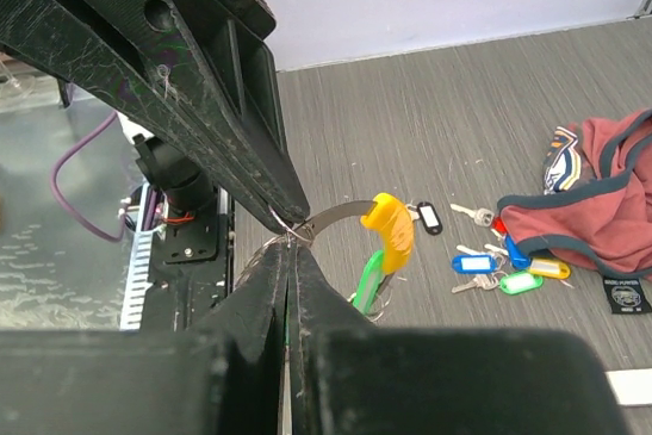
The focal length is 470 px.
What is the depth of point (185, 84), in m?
0.145
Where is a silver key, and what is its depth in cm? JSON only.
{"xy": [483, 217], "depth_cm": 57.0}
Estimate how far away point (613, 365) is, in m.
0.455
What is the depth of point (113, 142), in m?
0.744
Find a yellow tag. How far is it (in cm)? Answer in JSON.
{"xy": [546, 267], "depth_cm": 51.7}
